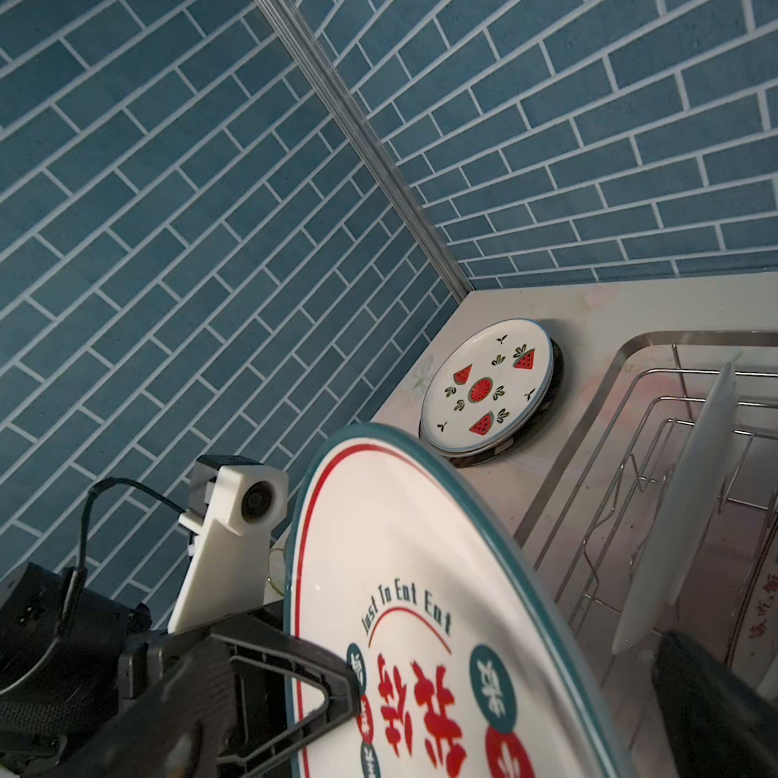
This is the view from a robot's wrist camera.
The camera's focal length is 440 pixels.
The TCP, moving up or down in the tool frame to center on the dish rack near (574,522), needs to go 20 cm down.
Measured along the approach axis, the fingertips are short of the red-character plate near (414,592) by 4 cm.
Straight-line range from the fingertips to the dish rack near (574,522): 37 cm.
